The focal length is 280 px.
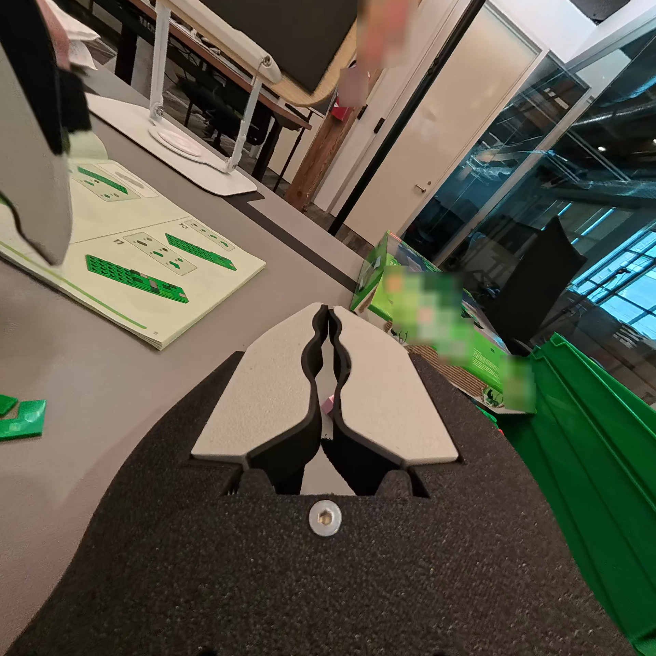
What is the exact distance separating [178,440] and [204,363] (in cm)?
13.0

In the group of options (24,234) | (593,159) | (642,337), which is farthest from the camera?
(593,159)

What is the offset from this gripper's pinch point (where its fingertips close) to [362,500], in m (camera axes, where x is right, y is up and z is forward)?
(0.006, -0.042, -0.091)

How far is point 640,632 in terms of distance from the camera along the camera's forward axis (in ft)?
0.47

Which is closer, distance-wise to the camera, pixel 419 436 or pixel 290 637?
pixel 290 637

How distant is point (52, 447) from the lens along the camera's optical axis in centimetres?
11.6

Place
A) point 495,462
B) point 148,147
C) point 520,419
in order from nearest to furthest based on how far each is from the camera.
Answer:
point 495,462
point 520,419
point 148,147

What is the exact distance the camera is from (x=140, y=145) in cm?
36.3

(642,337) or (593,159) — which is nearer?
(642,337)

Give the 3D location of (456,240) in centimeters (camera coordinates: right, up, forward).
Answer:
(164.7, 112.2, 352.4)

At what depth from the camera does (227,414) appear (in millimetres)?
73

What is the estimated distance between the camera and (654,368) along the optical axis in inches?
113.54

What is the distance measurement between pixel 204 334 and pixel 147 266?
0.07 m

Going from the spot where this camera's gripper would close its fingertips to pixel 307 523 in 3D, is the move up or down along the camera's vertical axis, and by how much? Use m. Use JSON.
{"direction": "down", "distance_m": 0.044}

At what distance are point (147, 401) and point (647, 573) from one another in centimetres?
29.7

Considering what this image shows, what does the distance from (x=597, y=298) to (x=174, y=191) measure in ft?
16.70

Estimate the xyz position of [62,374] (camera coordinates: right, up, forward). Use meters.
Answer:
(-0.132, -0.023, 0.136)

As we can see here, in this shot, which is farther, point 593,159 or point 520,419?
point 593,159

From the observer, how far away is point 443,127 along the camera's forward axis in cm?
306.6

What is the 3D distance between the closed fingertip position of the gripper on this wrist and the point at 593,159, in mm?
5293

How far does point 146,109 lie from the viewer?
472mm

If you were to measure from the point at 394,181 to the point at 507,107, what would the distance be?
137.4cm

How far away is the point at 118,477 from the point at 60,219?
135mm

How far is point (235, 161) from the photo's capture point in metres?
0.45

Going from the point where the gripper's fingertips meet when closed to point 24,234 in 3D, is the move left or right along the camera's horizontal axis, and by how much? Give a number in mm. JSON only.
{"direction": "left", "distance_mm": 136}

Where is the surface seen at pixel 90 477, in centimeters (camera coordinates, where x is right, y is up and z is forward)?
(-10.0, -6.3, 11.6)

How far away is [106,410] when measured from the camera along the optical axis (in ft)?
0.45
